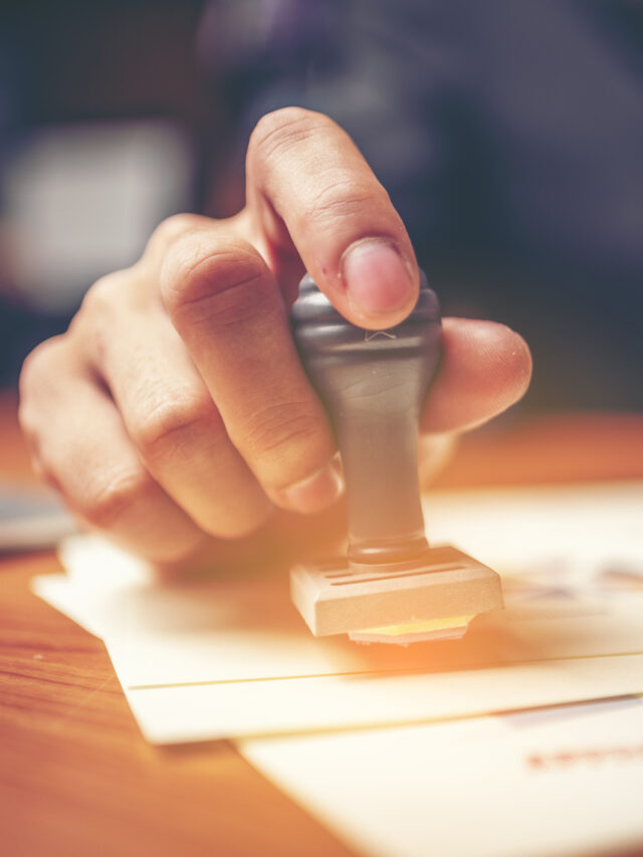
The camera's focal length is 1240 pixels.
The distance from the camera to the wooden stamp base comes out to 22.9 cm.
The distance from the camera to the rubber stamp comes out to 24.5 cm.
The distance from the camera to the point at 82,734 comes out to 21.0 cm.
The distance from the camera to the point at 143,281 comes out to 32.2 cm.
